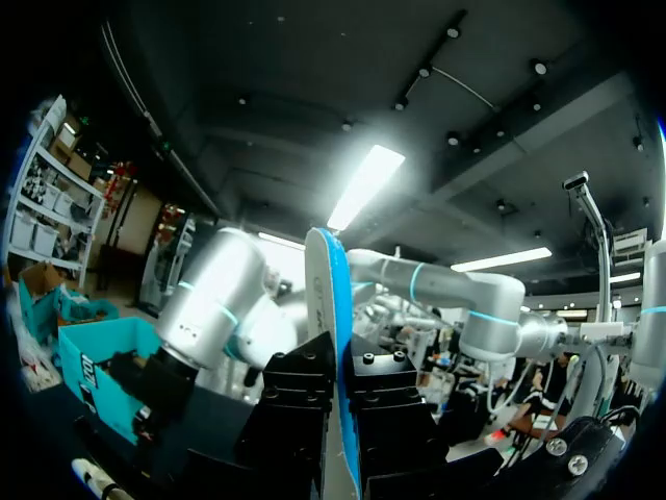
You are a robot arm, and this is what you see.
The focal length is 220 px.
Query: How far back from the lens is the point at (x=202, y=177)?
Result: Roughly 297.6 centimeters from the viewpoint.
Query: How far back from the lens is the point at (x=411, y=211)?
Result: Roughly 288.6 centimeters from the viewpoint.
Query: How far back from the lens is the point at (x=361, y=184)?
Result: Roughly 186.0 centimeters from the viewpoint.
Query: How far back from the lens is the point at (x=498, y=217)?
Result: Roughly 264.1 centimeters from the viewpoint.
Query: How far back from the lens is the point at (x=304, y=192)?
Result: Roughly 337.5 centimeters from the viewpoint.
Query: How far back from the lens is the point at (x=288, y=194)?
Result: Roughly 355.7 centimeters from the viewpoint.
